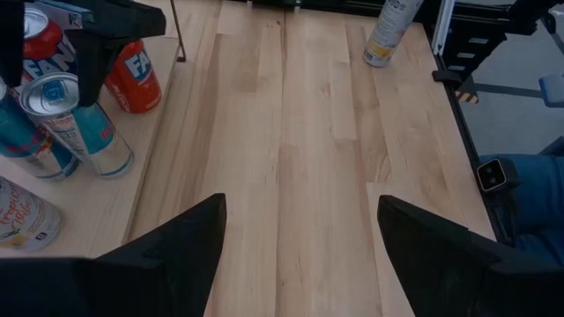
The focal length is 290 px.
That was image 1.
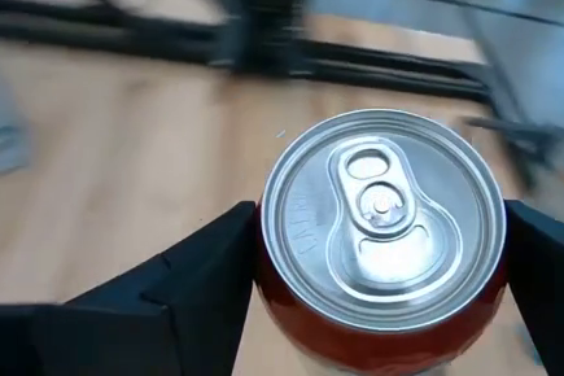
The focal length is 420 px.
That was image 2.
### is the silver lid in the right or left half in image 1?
Left.

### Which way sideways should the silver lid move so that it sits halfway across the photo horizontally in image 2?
Left.

